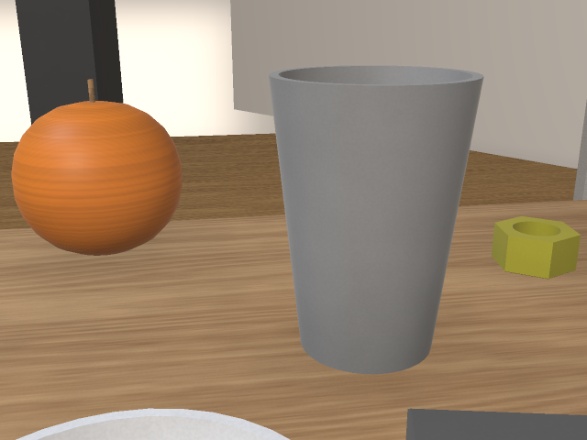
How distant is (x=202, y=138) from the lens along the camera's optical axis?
4.253 metres

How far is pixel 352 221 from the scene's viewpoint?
0.612 ft

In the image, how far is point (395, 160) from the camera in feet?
0.584

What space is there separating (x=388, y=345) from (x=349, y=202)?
50 mm

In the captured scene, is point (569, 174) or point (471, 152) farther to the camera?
point (471, 152)

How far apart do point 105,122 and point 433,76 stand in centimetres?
14.2

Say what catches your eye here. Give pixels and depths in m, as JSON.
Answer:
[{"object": "nut", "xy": [535, 248], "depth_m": 0.279}]

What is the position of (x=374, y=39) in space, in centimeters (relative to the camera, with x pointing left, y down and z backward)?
(-53.2, -118.2, -423.3)

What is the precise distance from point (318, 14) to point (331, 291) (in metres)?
4.600

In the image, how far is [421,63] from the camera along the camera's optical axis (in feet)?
13.127

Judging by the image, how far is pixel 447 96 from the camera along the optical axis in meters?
0.175

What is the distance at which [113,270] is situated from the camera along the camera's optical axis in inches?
11.45

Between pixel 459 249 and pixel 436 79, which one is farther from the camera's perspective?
pixel 459 249

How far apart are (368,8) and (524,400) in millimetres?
4293

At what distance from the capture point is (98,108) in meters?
0.287

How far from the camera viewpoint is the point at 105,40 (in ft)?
5.407

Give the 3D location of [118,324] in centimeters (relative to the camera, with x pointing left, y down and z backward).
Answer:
(6.5, 3.9, -24.1)

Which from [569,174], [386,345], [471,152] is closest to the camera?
[386,345]
